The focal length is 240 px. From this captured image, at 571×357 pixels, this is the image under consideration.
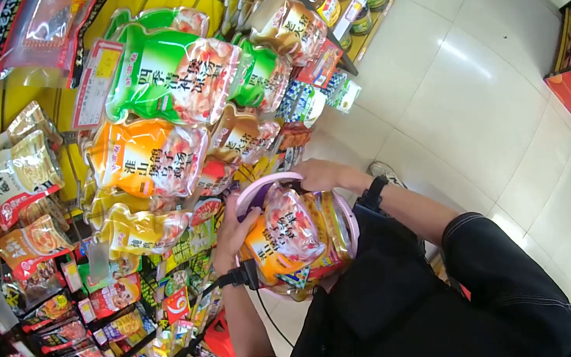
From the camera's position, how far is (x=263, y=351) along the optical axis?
0.368m

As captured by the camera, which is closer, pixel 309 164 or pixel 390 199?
pixel 390 199

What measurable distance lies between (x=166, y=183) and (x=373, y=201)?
0.366m

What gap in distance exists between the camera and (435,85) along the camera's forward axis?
104.3cm

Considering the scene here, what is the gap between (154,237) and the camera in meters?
0.386

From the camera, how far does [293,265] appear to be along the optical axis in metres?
0.463

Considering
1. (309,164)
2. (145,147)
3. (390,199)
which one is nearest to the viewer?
(145,147)

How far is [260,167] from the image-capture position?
0.802 m

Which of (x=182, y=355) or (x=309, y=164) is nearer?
(x=309, y=164)

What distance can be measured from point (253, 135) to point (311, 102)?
325mm

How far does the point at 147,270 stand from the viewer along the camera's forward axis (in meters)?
0.838

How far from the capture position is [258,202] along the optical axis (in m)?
0.589

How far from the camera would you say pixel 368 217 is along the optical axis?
1.483ft

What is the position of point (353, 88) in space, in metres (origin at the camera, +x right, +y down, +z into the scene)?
(0.301, -0.413, 1.005)

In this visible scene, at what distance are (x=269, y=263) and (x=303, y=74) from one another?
535 mm

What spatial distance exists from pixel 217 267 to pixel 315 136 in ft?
3.306

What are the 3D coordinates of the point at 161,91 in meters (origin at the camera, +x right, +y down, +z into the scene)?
(-0.179, -0.123, 0.292)

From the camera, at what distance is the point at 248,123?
493mm

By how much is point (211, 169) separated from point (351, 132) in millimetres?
920

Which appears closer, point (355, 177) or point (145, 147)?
point (145, 147)

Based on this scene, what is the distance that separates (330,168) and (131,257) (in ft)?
2.071

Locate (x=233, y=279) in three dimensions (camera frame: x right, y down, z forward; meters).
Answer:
(-0.109, 0.199, 0.441)

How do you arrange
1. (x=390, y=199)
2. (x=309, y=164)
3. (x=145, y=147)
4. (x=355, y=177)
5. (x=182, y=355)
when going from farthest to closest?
1. (x=182, y=355)
2. (x=309, y=164)
3. (x=355, y=177)
4. (x=390, y=199)
5. (x=145, y=147)
